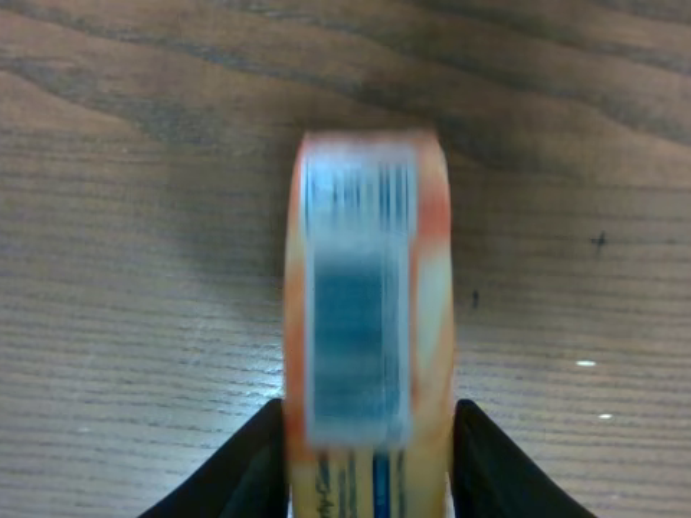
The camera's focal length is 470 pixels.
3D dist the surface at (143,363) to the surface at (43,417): 1.3 inches.
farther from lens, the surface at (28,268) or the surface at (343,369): The surface at (28,268).
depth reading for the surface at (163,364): 5.3 inches.
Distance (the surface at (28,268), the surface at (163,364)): 1.8 inches.
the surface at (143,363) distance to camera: 5.3 inches.
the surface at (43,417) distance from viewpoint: 5.4 inches.
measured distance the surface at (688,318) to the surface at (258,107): 5.3 inches.
